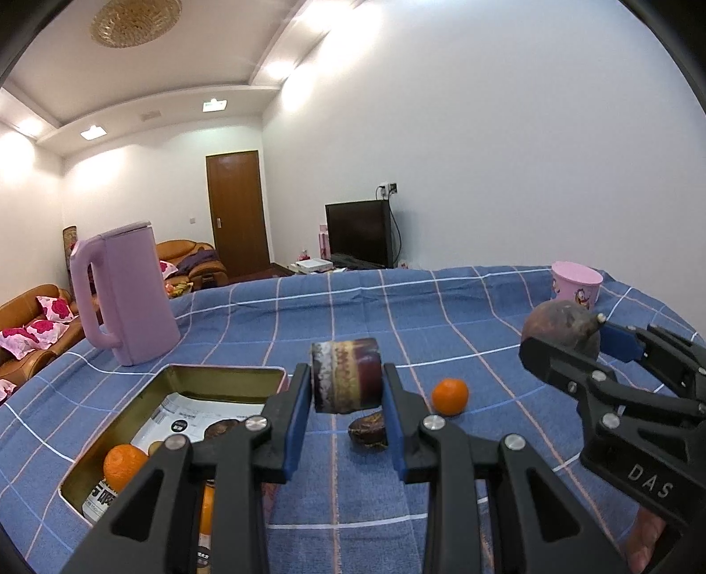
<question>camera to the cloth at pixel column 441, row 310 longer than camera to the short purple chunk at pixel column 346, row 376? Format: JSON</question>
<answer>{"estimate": true}</answer>
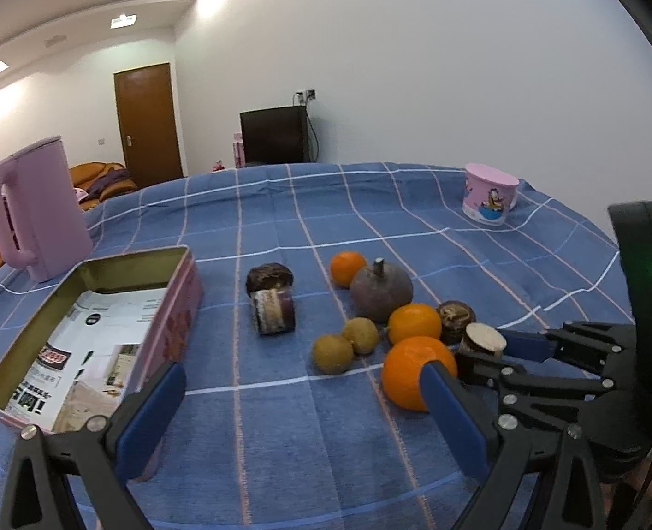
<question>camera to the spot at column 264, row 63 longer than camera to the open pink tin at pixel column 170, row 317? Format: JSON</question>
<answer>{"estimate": true}</answer>
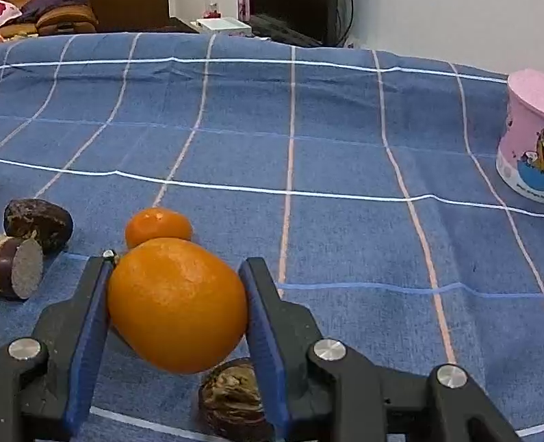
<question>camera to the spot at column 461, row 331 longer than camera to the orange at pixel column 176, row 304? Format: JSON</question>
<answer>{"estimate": true}</answer>
